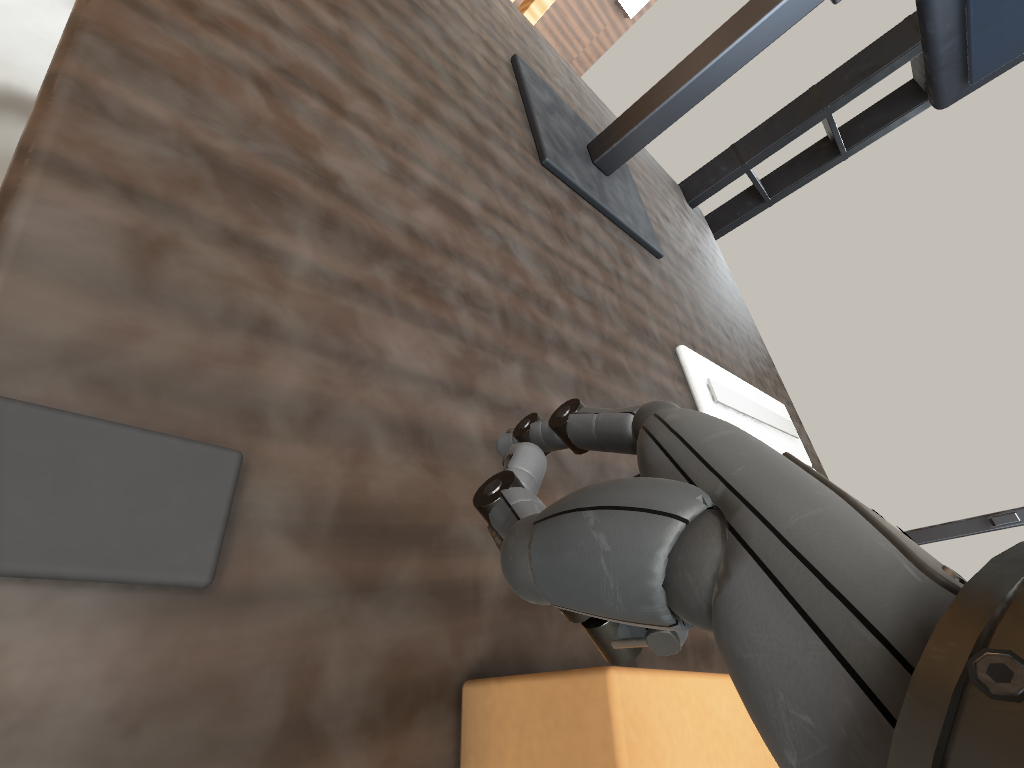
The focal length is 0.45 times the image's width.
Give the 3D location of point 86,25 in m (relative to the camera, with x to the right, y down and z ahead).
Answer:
(-0.237, -0.200, 0.268)

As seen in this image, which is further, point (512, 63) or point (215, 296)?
point (512, 63)

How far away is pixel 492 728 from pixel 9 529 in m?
0.210

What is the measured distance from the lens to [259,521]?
0.222 meters

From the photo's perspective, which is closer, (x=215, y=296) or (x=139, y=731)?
(x=139, y=731)

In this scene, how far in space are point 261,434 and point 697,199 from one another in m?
1.537

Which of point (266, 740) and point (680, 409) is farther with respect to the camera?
point (266, 740)

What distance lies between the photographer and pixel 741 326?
1.263m

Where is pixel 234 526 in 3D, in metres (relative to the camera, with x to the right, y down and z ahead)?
(-0.123, 0.063, 0.213)

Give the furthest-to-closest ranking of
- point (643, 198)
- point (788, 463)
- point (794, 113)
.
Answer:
point (794, 113), point (643, 198), point (788, 463)

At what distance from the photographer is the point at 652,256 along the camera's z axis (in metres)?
0.921

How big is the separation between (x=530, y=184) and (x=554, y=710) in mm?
587

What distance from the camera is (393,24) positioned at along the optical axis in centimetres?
54.4

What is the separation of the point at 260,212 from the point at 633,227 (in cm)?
69.1

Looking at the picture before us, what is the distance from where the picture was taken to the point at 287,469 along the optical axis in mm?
241

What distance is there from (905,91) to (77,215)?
185.5 cm

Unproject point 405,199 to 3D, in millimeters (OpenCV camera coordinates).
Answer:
(-92, -160, 415)

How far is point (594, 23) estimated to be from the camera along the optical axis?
2324 millimetres

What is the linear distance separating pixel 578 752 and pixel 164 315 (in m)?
0.270

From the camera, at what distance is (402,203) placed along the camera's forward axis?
16.11 inches

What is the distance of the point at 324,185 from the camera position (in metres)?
0.349

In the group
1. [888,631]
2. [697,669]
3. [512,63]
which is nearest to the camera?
[888,631]

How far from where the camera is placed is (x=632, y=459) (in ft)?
1.672
